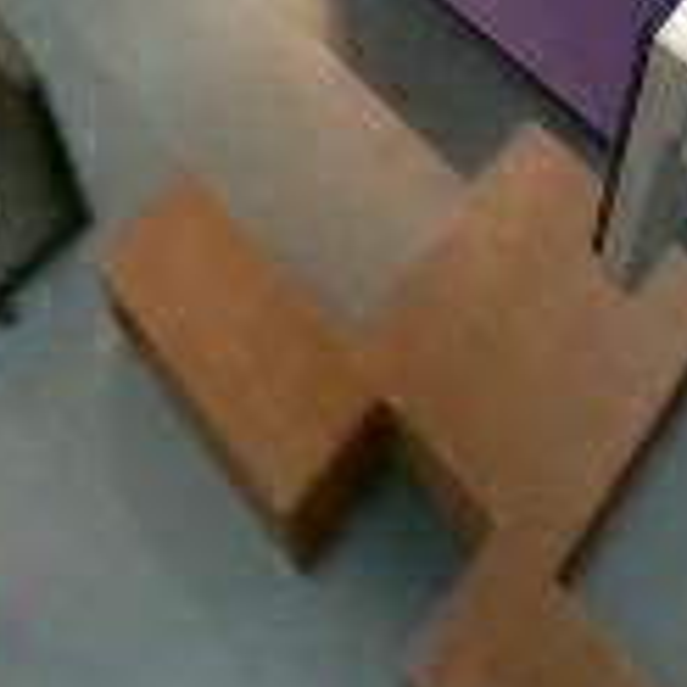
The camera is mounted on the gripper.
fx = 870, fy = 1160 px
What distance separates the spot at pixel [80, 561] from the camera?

Along the camera's viewing axis, the spot at pixel [80, 561] is 220 mm out.

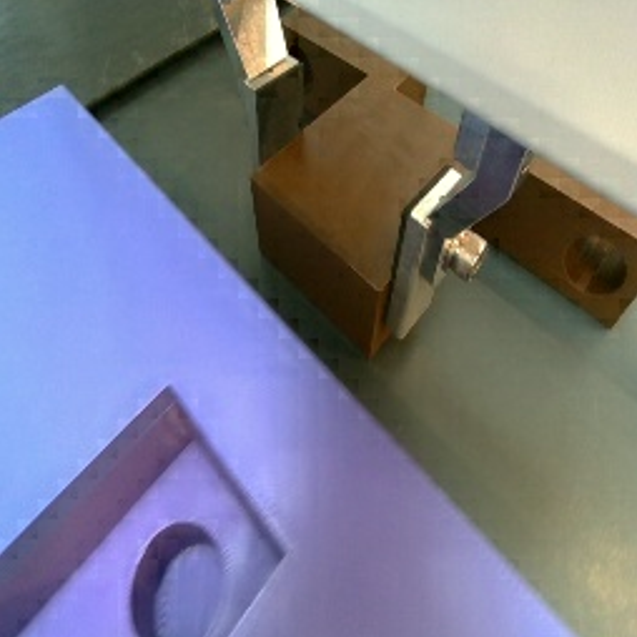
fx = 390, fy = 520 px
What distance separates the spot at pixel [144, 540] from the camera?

Along the camera's viewing axis, the spot at pixel [144, 540] is 83 mm out.

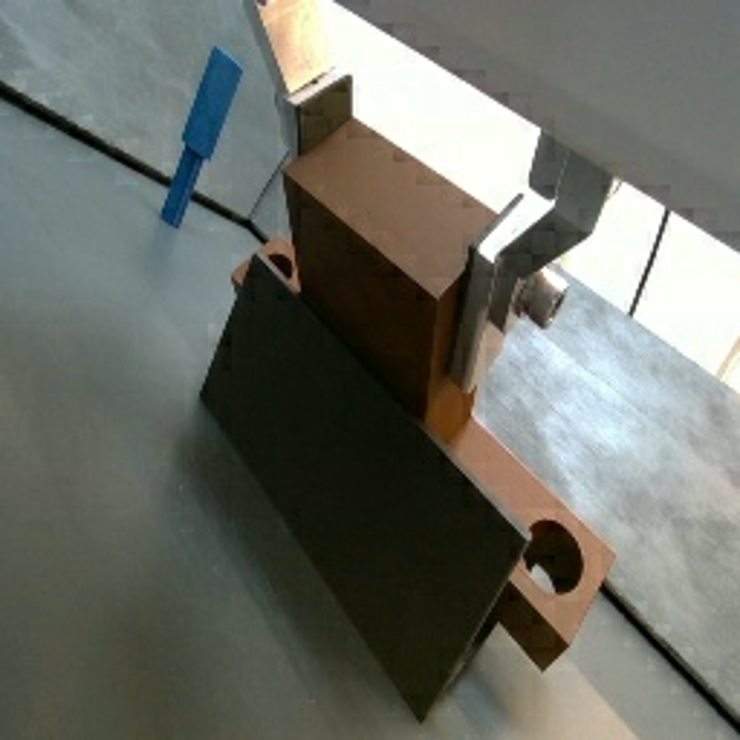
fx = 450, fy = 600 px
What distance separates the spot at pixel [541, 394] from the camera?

Along the camera's viewing axis, the spot at pixel [541, 394] is 376 mm out.

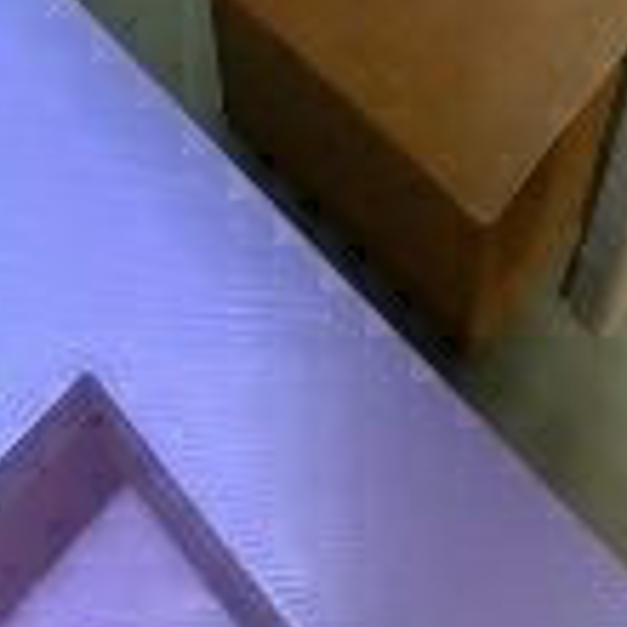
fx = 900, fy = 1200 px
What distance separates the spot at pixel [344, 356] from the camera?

Along the camera's viewing axis, the spot at pixel [344, 356] is 89 mm out.

